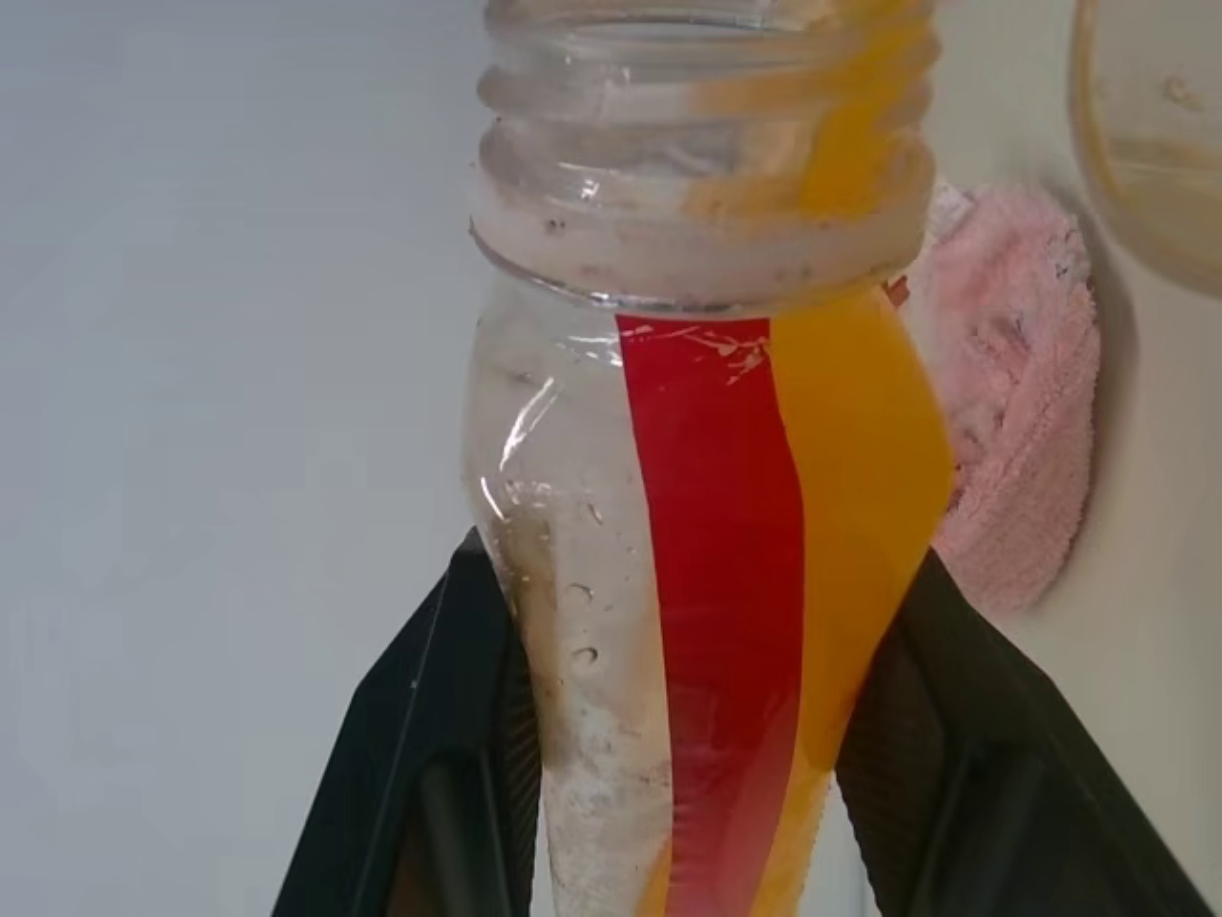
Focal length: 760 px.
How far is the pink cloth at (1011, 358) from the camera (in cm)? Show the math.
Real span ≈ 18.3 cm
Edges: (1001, 188), (1026, 607)
Span in pixels = √((1026 − 1001)² + (607 − 188)²) = 420 px
Depth = focal length × real span ÷ span in pixels = 760 × 18.3 ÷ 420 = 33.1 cm
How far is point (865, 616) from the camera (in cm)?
6.5
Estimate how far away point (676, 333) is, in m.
0.061
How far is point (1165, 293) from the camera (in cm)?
28.0
